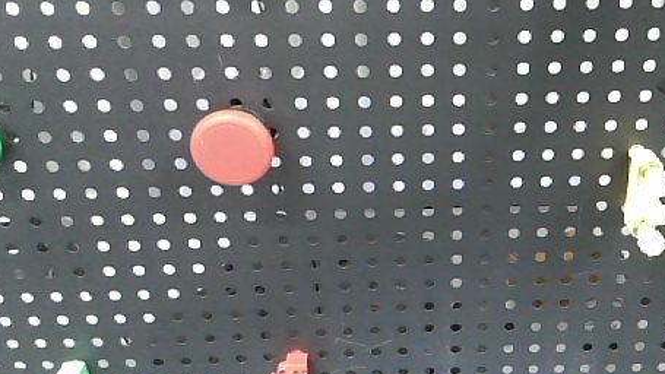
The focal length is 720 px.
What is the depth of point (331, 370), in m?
0.433
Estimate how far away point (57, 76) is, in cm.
34.6
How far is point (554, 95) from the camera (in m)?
0.361
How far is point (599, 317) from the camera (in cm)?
42.3
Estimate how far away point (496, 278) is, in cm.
41.0
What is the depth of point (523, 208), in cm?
39.1
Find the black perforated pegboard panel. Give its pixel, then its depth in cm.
(314, 199), 38.2 cm
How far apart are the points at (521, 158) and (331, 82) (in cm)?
10.6
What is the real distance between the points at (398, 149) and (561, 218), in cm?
9.8
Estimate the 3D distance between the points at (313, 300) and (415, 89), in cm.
13.7
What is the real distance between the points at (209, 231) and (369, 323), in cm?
10.5
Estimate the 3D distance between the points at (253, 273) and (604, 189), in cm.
19.8
